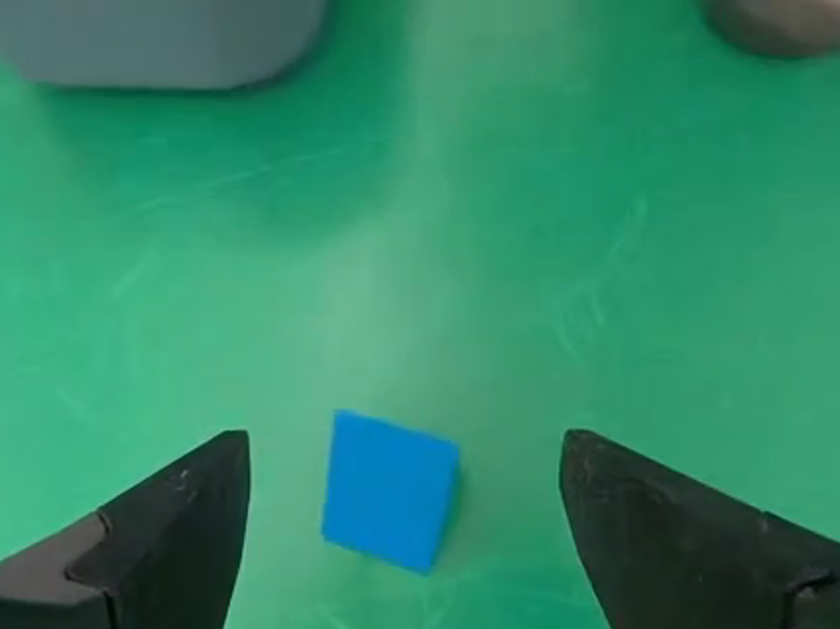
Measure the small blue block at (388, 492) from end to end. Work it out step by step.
Real size ≈ 3.1 cm
Opposite edges: (327, 474), (451, 511)
Size in pixels = √((451 − 327)² + (511 − 474)²) = 129 px
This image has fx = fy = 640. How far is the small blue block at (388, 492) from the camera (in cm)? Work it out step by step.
Depth = focal length × real size ÷ size in pixels = 640 × 3.1 ÷ 129 = 15.4 cm
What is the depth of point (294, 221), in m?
0.199
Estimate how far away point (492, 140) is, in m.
0.197
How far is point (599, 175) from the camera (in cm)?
18.8
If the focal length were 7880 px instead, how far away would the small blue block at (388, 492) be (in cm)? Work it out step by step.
Depth = focal length × real size ÷ size in pixels = 7880 × 3.1 ÷ 129 = 189.4 cm
